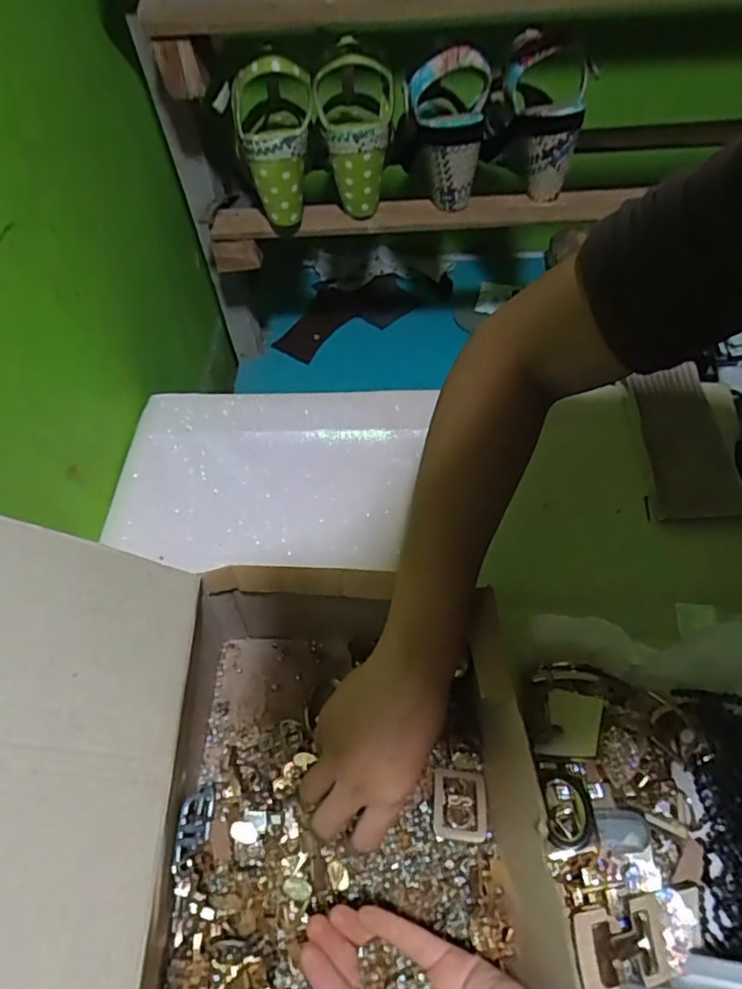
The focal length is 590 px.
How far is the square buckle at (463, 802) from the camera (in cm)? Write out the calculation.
Endpoints: (460, 770), (460, 841)
Real size ≈ 4.9 cm
Apparent size = 841 - 770 = 71 px
Depth = focal length × real size / apparent size = 590 × 4.9 / 71 = 40.7 cm
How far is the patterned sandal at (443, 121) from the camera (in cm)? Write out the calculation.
Endpoints: (464, 44), (438, 209)
Real size ≈ 16.7 cm
Apparent size = √((464 - 438)² + (209 - 44)²) = 167 px
Depth = focal length × real size / apparent size = 590 × 16.7 / 167 = 59.0 cm
